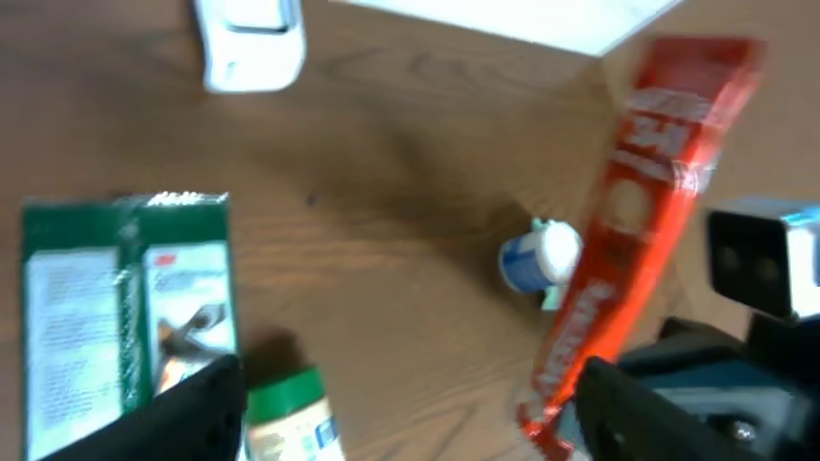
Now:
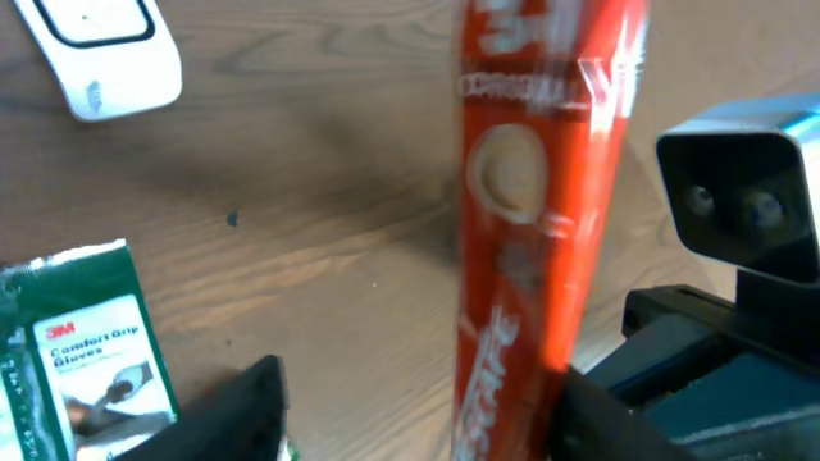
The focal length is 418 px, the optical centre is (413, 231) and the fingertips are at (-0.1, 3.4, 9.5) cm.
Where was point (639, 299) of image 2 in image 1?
[671, 322]
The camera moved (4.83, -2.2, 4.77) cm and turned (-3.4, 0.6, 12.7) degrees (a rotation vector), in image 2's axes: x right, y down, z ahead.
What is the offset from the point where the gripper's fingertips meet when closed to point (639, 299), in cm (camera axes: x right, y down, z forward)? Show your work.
Match in image 1: (671, 322)
Lens distortion: small
Without the rotation = (671, 322) rotated by (3.4, -0.6, -12.7) degrees = (674, 239)
Disparity in y = 239 - 299 = -60 px
Pixels from centre = 239 - 231 = 8 px
Depth = (focal length · move down - pixels from centre · move ahead) / disparity = (418 · (-2.2) - 8 · 4.77) / (-60) = (-919.6 - 38.16) / (-60) = -957.76 / (-60) = 16.0 cm
Right of the camera = (x - centre x) · depth / focal length = (639 - 413) · 16.0 / 418 = 8.7 cm
Down from the camera = (y - centre y) · depth / focal length = (299 - 231) · 16.0 / 418 = 2.6 cm
Offset = (right, down, depth) - fingertips = (8.7, 2.6, 16.0) - (-0.1, 3.4, 9.5) = (8.8, -0.8, 6.5) cm
Between the fingers? no
